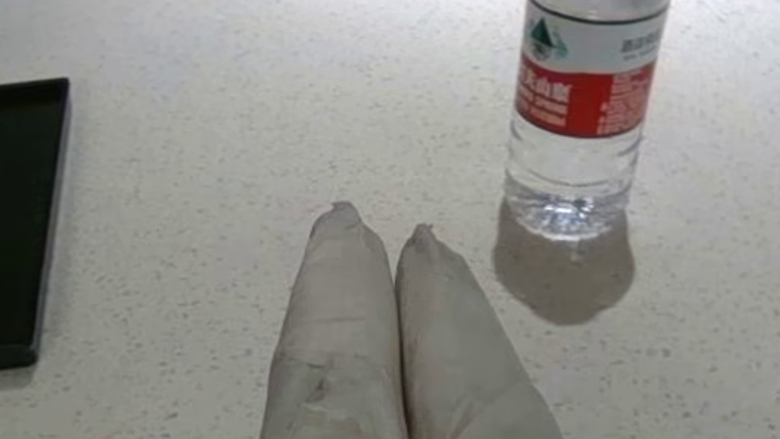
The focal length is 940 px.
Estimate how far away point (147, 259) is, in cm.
46.8
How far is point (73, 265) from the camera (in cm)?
47.0
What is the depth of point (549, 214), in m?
0.453
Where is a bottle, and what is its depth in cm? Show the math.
Pixel: (591, 51)
Endpoints: (523, 20), (663, 35)
Apparent size = sqrt((663 - 523)**2 + (35 - 20)**2) = 141 px
Physical size ~ 5.9 cm
Distance = focal length * physical size / apparent size = 940 * 5.9 / 141 = 39.3 cm
